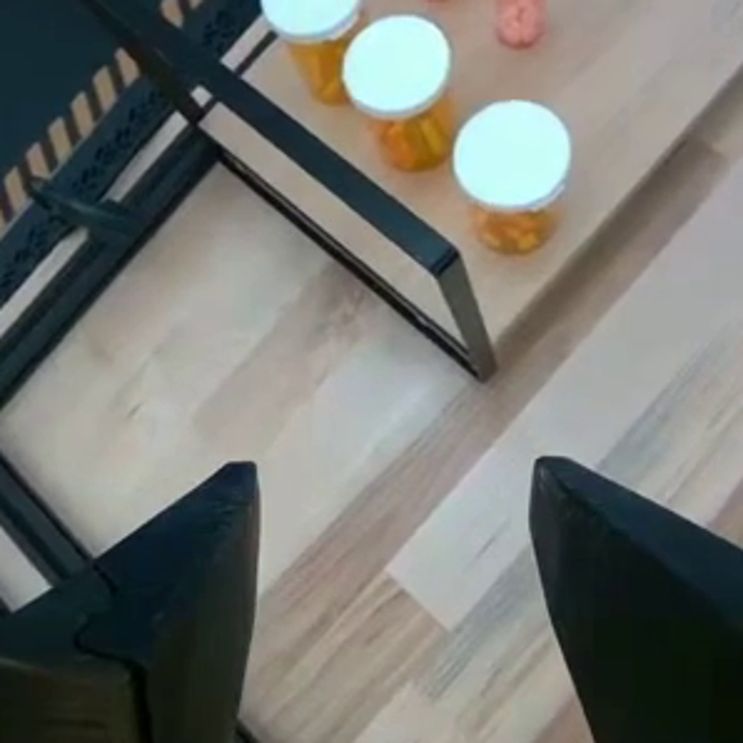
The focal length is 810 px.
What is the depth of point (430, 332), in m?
0.415
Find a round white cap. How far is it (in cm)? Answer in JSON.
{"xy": [514, 140], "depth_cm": 31.6}
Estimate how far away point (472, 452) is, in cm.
40.4
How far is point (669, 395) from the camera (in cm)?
38.7
